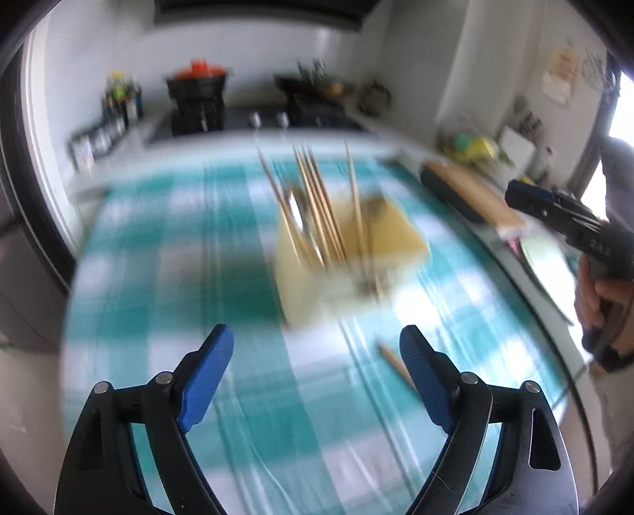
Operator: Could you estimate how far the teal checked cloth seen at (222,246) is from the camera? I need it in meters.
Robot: 0.391 m.
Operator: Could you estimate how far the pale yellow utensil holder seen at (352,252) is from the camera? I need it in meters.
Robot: 0.333 m.
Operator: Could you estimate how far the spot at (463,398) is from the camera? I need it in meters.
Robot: 0.061 m.
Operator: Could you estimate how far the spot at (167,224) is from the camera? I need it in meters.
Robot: 0.404 m.
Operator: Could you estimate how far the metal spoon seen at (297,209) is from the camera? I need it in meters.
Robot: 0.288 m.
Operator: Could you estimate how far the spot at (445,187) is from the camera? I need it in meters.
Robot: 0.594 m.
